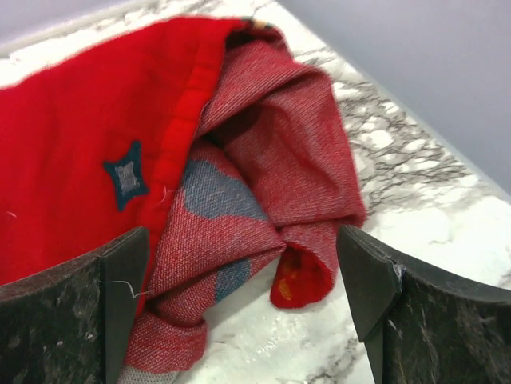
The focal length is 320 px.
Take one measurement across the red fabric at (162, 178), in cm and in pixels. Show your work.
True size ~ 16.4 cm
Edges: (112, 40), (210, 306)
Size in the image = sqrt((210 - 112)**2 + (306 - 40)**2) = 283 px
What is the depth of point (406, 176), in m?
0.274
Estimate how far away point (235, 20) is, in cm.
20.0
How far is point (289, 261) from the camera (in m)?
0.228
